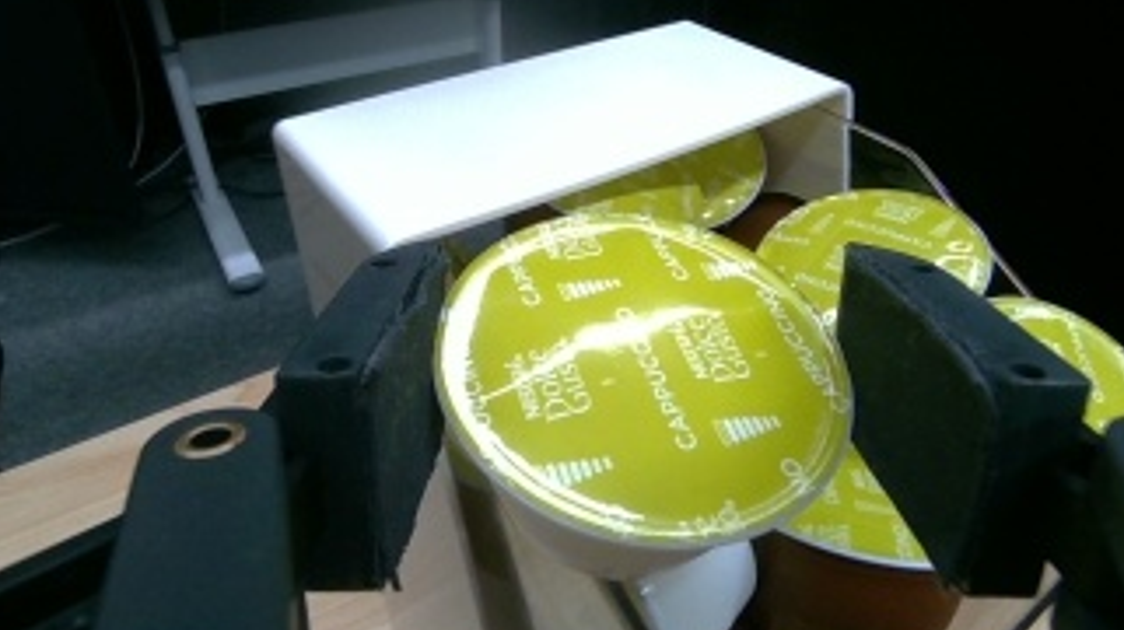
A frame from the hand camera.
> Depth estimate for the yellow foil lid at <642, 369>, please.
3.5 inches
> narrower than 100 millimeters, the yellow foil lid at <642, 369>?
yes
